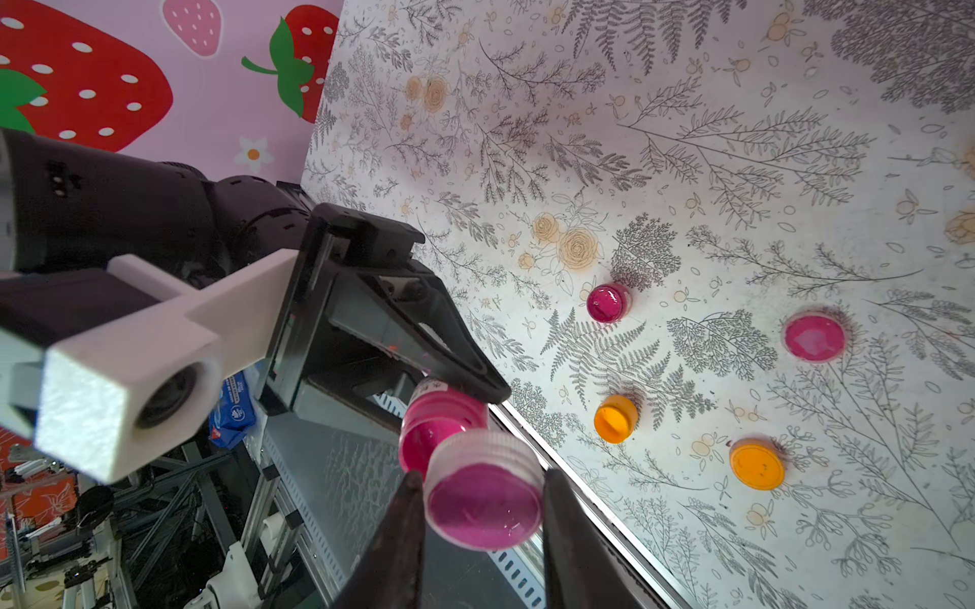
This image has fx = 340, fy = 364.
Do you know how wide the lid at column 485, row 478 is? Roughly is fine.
About 0.03 m, judging by the image.
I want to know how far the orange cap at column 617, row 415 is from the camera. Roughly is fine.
It's 0.30 m away.
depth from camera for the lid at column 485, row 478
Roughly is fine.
It's roughly 0.08 m from the lens.
